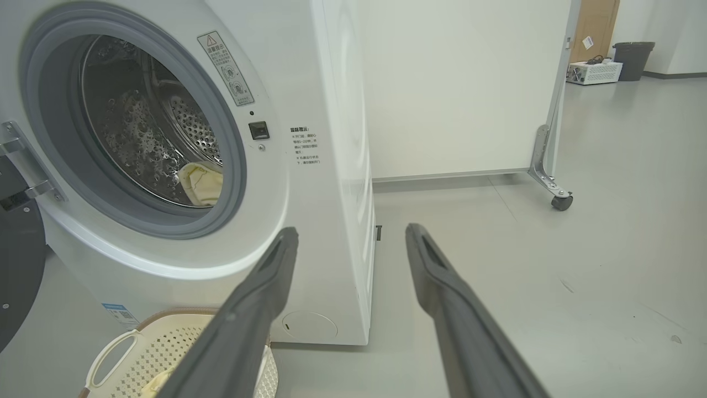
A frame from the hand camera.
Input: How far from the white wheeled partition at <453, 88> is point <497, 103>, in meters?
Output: Around 0.148 meters.
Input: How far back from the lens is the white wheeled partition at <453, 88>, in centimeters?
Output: That's 81.8 centimeters.
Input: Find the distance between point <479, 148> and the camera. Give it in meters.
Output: The depth is 0.912 meters.
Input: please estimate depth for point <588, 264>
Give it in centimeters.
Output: 66.9 centimeters from the camera.
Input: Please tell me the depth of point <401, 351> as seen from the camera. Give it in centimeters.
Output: It's roughly 55.1 centimeters from the lens.
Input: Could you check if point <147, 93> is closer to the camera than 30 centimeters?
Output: no
